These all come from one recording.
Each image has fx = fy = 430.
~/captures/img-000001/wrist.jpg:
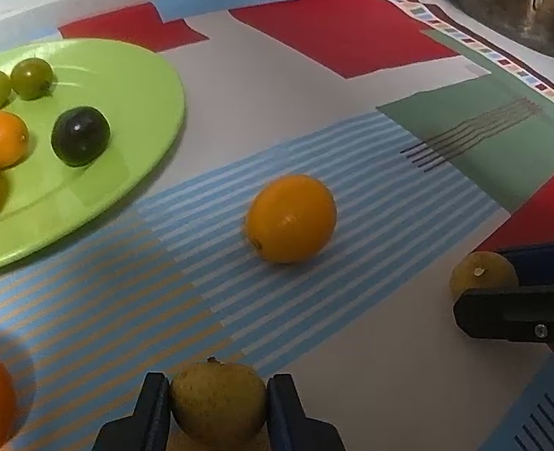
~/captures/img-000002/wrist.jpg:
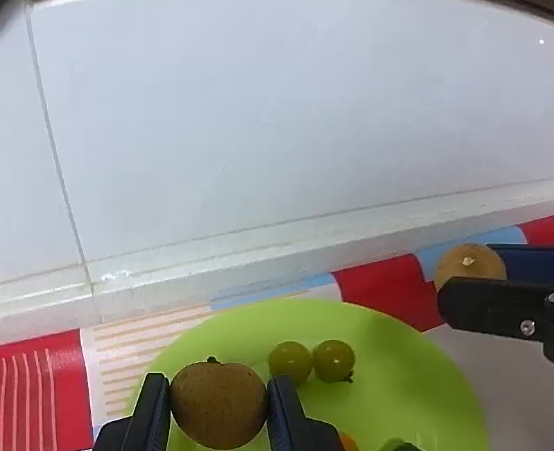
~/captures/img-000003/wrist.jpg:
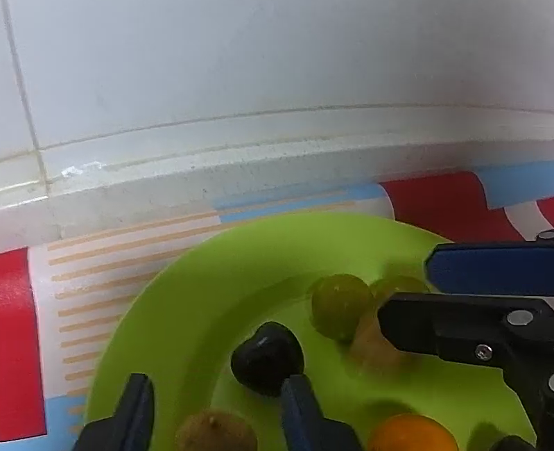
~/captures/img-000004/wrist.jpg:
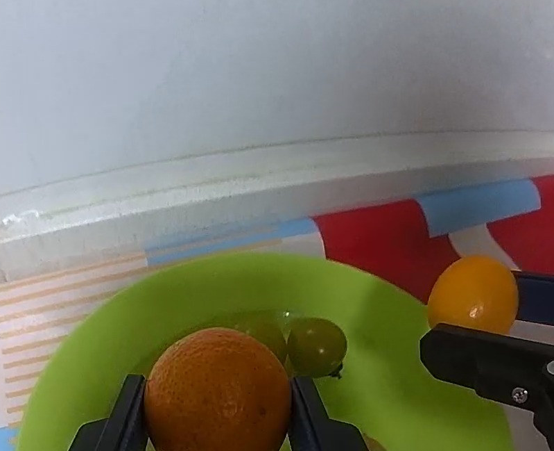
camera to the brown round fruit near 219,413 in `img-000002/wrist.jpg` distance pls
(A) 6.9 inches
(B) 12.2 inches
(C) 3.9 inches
C

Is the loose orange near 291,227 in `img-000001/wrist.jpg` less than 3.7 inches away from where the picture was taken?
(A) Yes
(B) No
B

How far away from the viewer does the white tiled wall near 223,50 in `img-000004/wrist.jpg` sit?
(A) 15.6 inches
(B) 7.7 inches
B

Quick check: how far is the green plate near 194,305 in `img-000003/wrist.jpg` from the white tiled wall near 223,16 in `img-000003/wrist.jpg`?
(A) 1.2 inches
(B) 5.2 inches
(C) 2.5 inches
B

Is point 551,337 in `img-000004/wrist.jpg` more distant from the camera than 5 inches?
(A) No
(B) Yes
B

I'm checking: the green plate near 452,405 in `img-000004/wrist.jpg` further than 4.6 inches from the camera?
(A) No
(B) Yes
B

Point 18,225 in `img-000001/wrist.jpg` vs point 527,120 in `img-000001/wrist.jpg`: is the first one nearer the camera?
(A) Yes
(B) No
A

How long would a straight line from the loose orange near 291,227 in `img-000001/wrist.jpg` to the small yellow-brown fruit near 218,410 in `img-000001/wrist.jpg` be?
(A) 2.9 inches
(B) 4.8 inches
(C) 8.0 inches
A

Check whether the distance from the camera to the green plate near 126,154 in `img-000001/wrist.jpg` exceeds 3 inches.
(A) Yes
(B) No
A

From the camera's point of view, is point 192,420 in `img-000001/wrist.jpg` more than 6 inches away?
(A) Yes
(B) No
B

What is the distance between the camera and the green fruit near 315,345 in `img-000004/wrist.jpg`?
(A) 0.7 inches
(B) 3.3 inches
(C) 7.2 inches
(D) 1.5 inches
C

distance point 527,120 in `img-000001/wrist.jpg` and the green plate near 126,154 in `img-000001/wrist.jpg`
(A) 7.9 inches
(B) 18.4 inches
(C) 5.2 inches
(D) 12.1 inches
D

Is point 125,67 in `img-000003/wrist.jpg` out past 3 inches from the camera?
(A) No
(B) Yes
B

